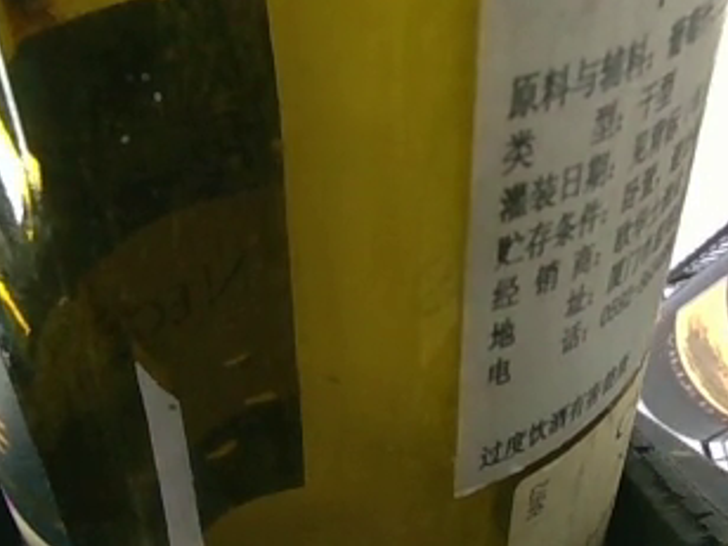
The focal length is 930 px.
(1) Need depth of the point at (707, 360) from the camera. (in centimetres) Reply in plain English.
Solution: The range from the camera to the point at (707, 360) is 34.4cm.
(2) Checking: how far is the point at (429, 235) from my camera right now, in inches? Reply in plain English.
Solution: In camera coordinates, the point at (429, 235) has a depth of 2.4in.
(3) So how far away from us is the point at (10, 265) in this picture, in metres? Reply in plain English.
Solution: Seen from the camera, the point at (10, 265) lies at a depth of 0.062m.
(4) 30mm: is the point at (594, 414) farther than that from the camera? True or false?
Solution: True.
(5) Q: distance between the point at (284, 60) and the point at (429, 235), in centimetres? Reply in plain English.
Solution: Going straight from the point at (284, 60) to the point at (429, 235) covers 1.5cm.
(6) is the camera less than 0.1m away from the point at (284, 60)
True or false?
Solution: True.
